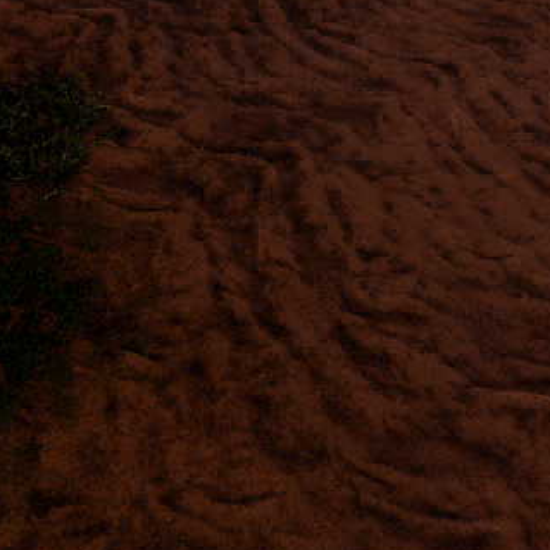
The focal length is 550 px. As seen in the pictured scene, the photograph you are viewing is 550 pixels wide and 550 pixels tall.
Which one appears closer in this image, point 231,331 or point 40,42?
point 231,331

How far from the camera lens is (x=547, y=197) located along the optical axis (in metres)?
2.63

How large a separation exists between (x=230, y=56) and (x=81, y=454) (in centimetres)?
219

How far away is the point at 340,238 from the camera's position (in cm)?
222

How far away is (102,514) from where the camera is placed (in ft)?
4.79

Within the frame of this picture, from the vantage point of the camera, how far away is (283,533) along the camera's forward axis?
1.53 meters

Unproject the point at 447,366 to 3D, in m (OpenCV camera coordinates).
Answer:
(0.56, 0.29, 1.97)

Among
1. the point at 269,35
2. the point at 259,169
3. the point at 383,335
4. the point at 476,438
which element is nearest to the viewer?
the point at 476,438

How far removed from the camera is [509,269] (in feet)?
7.53

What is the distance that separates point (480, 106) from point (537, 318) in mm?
1350

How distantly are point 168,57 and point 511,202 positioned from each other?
1.79 metres

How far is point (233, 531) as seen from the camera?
59.6 inches

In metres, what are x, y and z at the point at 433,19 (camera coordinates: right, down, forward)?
(1.01, -1.66, 3.57)

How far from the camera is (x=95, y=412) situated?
1596 millimetres

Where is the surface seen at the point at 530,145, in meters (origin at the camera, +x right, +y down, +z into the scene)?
(1.24, -0.66, 2.86)

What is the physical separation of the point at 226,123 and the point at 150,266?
3.05 ft

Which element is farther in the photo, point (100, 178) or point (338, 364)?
point (100, 178)

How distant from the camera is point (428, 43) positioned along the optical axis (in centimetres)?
336

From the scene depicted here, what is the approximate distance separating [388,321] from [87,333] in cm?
104

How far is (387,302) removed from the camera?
2.06 meters

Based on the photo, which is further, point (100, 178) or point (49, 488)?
point (100, 178)

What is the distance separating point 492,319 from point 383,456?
0.73 meters

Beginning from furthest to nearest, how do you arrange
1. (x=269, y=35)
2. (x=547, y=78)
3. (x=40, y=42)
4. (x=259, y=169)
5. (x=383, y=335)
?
(x=547, y=78) → (x=269, y=35) → (x=40, y=42) → (x=259, y=169) → (x=383, y=335)
